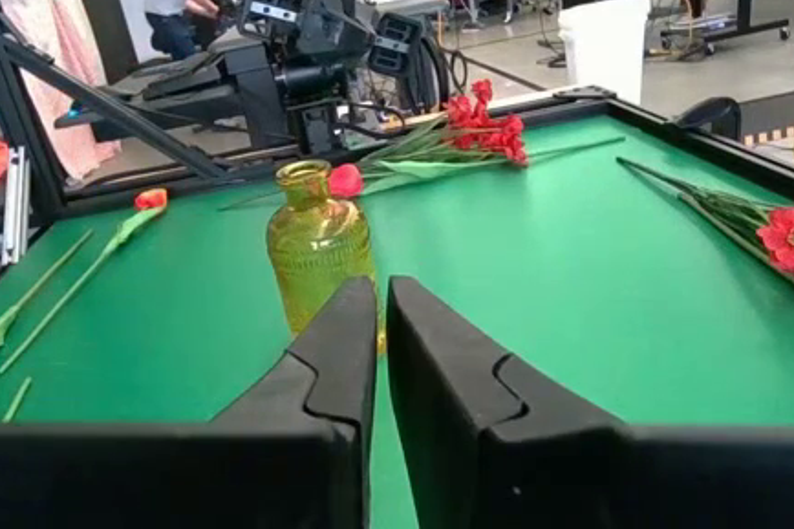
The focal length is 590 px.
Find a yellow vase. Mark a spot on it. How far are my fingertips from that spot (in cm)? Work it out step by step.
Where the fingertips would meet: pixel (382, 305), depth ≈ 10.9 cm
Yellow vase: pixel (319, 227), depth ≈ 35.1 cm
Ahead = object depth − fingertip depth = 35.1 − 10.9 = 24.2 cm
Right of the fingertips ≈ -1.4 cm
Down from the fingertips ≈ -0.5 cm
Total distance = √(ahead² + right² + down²) = √(24.2² + (-1.4)² + (-0.5)²) = 24.2 cm
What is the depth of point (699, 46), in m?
4.392
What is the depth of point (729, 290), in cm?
37.5
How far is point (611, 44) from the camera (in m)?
3.358
